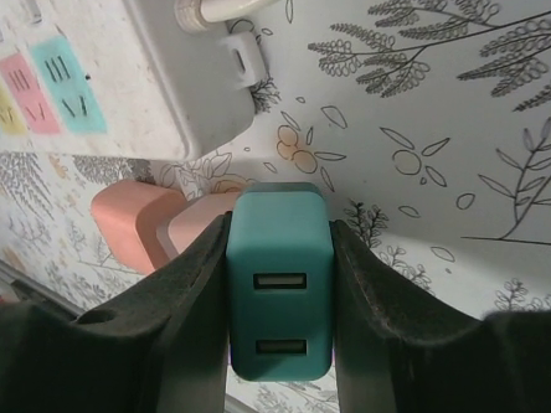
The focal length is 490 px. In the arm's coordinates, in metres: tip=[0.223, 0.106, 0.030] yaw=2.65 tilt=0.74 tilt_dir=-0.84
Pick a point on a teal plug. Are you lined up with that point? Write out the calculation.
Teal plug: pixel (277, 298)
Where the gripper would land, going straight down: (318, 199)
Error right in the picture ≈ 0.022 m, after correcting for the viewing angle (in raw pixels, the point is left of the landing spot)
Error up in the picture ≈ 0.010 m, after correcting for the viewing angle (in raw pixels, the point is below the landing spot)
Picture right, in the arm's axes = (cos(yaw), sin(yaw)) = (cos(2.65), sin(2.65)) = (-0.882, 0.472)
Picture up, in the arm's axes = (-sin(yaw), cos(yaw)) = (-0.472, -0.882)
Move = error right × picture right + error up × picture up = 0.022 × (-0.882, 0.472) + 0.010 × (-0.472, -0.882) = (-0.024, 0.002) m
Goal = tip + move = (0.223, 0.106) + (-0.024, 0.002) = (0.199, 0.108) m
Length of the move = √((-0.024)² + 0.002²) = 0.024 m
Lined up (within 0.02 m)? 0.024 ≥ 0.02, so no
